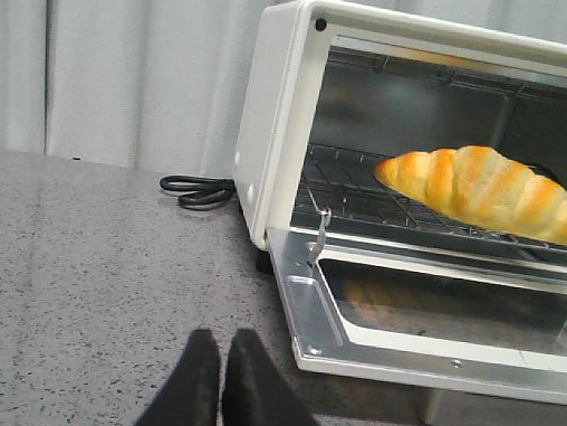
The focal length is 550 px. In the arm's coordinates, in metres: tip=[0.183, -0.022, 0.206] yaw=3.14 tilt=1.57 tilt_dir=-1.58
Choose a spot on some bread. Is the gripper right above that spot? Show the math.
Bread: pixel (482, 189)
Going straight down, the gripper lands: below the image
Offset right in the image: about 0.184 m
Offset up in the image: about 0.255 m
Image right, in the arm's axes = (cos(yaw), sin(yaw)) = (cos(3.14), sin(3.14)) = (-1.000, 0.002)
Image up, in the arm's axes = (-sin(yaw), cos(yaw)) = (-0.002, -1.000)
Move = offset right * image right + offset up * image up = 0.184 * (-1.000, 0.002) + 0.255 * (-0.002, -1.000) = (-0.185, -0.255) m
New position = tip + move = (0.183, -0.022) + (-0.185, -0.255) = (-0.002, -0.277) m
Length of the move = sqrt((-0.185)^2 + (-0.255)^2) = 0.315 m
Lined up (within 0.02 m)? 0.315 >= 0.02, so no
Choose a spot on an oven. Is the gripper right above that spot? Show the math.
Oven: pixel (393, 321)
Going straight down, the gripper lands: below the image
Offset right in the image: about 0.148 m
Offset up in the image: about 0.240 m
Image right, in the arm's axes = (cos(yaw), sin(yaw)) = (cos(3.14), sin(3.14)) = (-1.000, 0.002)
Image up, in the arm's axes = (-sin(yaw), cos(yaw)) = (-0.002, -1.000)
Move = offset right * image right + offset up * image up = 0.148 * (-1.000, 0.002) + 0.240 * (-0.002, -1.000) = (-0.148, -0.240) m
New position = tip + move = (0.183, -0.022) + (-0.148, -0.240) = (0.035, -0.262) m
Length of the move = sqrt((-0.148)^2 + (-0.240)^2) = 0.282 m
Lined up (within 0.02 m)? 0.282 >= 0.02, so no
